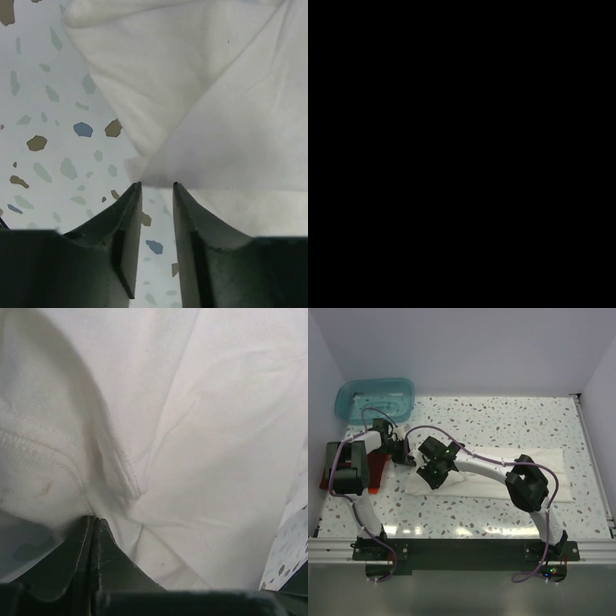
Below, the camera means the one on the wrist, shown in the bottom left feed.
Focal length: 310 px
L/R of the ribbed collar @ (22, 457) w.r.t. gripper: Left.
